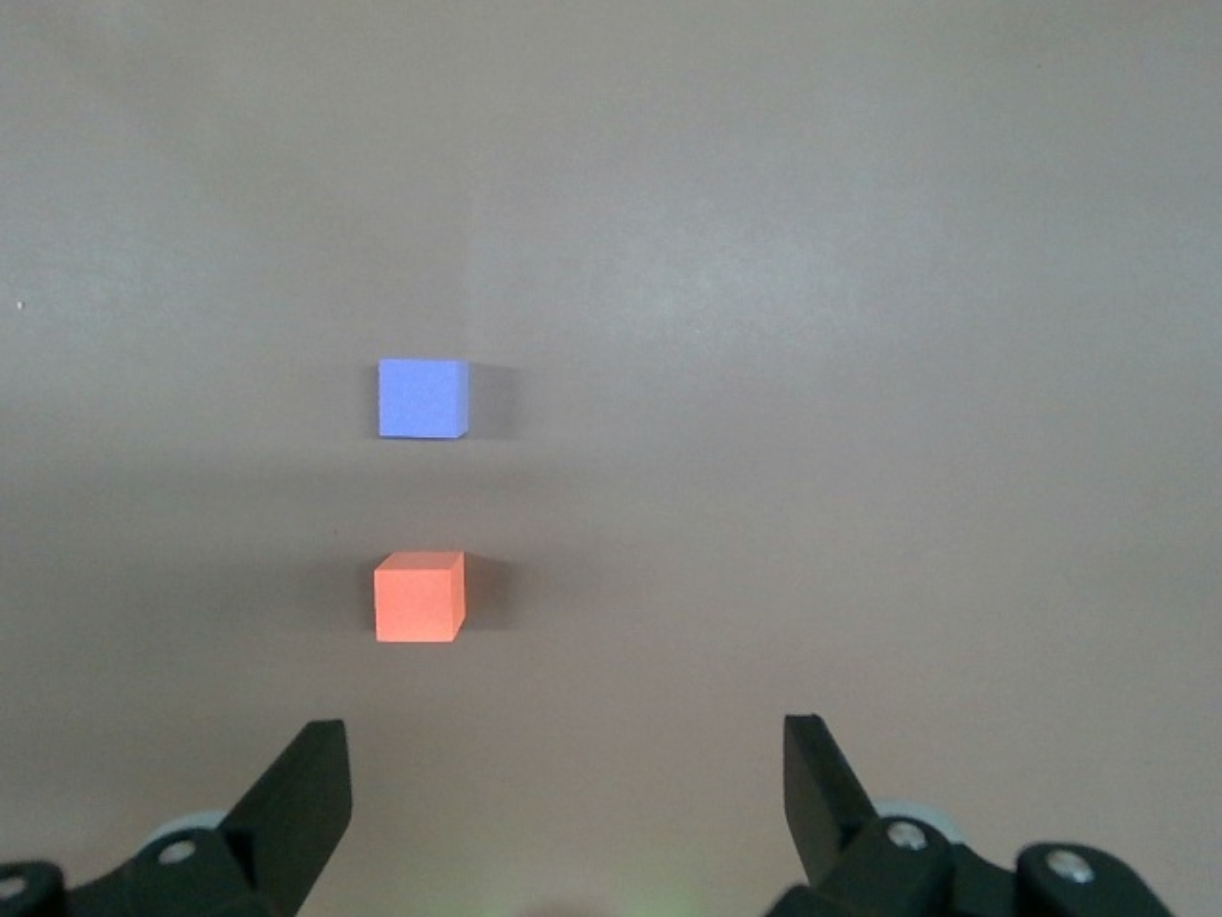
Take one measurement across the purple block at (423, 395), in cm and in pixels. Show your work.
Physical size: about 6.1 cm
Endpoints: (423, 360), (423, 438)
Size in the image = 438 - 360 = 78 px
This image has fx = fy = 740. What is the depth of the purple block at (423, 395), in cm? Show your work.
Distance = focal length * physical size / size in the image = 740 * 6.1 / 78 = 57.9 cm
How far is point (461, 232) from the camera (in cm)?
61.7
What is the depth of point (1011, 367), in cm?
64.2
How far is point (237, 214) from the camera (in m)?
0.611
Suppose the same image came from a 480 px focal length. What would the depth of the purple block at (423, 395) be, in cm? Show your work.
Distance = focal length * physical size / size in the image = 480 * 6.1 / 78 = 37.5 cm
